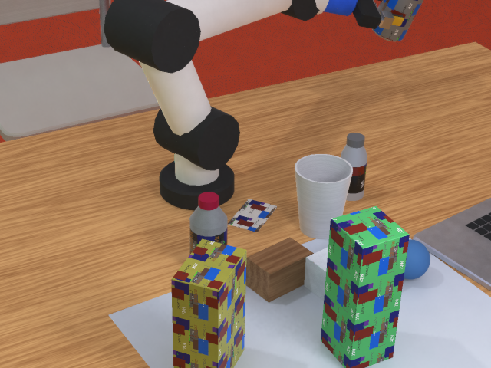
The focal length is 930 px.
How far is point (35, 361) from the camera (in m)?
1.24
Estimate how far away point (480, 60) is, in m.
2.11
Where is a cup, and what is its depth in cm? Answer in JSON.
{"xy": [321, 195], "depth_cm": 143.9}
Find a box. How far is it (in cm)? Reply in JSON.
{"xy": [363, 287], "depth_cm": 115.9}
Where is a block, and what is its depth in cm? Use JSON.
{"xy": [277, 269], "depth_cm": 133.6}
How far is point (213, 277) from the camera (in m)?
1.13
